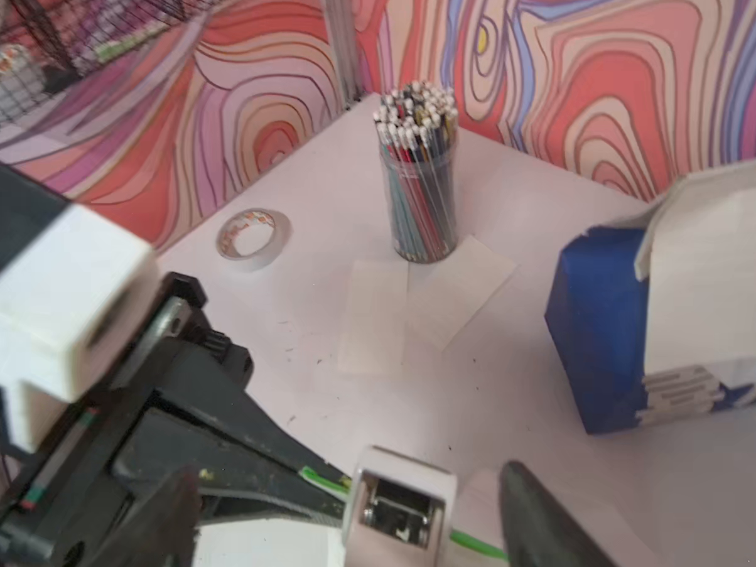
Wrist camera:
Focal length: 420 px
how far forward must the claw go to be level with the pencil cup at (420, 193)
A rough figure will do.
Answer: 0.36 m.
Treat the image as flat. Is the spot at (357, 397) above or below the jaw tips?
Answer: Above.
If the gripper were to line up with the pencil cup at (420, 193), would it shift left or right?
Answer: Right.
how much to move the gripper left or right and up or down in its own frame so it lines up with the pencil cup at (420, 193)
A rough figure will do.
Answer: Right by 0.07 m, then down by 0.06 m.
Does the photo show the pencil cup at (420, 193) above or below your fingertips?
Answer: Above.
